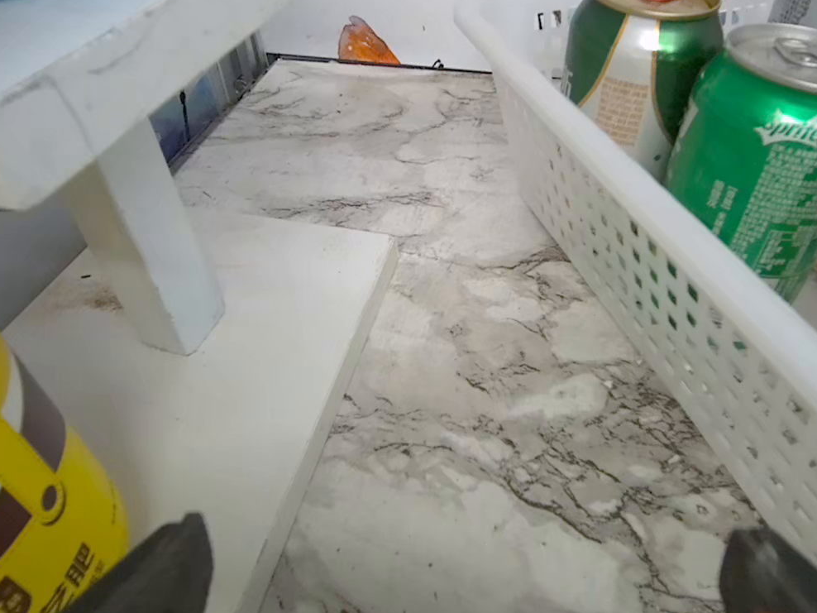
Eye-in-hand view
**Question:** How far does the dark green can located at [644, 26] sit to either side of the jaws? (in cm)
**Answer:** right 7.2 cm

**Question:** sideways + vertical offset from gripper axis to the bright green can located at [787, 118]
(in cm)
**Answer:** right 10.5 cm / up 3.9 cm

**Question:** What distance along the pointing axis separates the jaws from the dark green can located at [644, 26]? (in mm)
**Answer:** 169 mm

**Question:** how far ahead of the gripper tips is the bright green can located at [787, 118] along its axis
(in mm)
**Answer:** 114 mm

